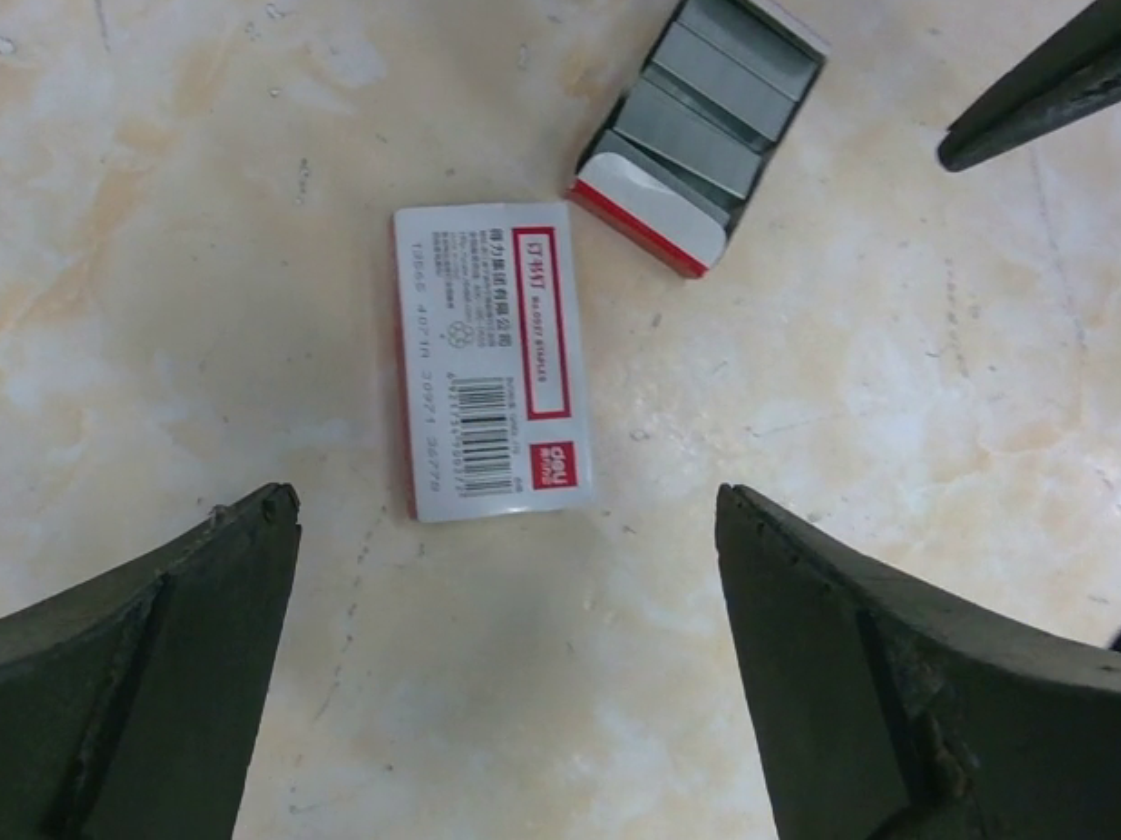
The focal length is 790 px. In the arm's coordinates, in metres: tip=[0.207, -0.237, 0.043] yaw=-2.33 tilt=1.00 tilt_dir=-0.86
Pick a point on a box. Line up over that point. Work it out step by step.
Box: pixel (494, 381)
Where the gripper would land: (491, 506)
Error right in the picture ~ 0.001 m
Error up in the picture ~ 0.027 m
Picture right, in the arm's axes = (cos(yaw), sin(yaw)) = (cos(-2.33), sin(-2.33)) = (-0.688, -0.725)
Picture up, in the arm's axes = (-sin(yaw), cos(yaw)) = (0.725, -0.688)
Move = error right * picture right + error up * picture up = 0.001 * (-0.688, -0.725) + 0.027 * (0.725, -0.688) = (0.019, -0.019) m
Target = tip + move = (0.207, -0.237) + (0.019, -0.019) = (0.226, -0.256) m
Length of the move = sqrt(0.019**2 + (-0.019)**2) = 0.027 m
Lined up before moving (within 0.02 m)? 0.027 >= 0.02, so no
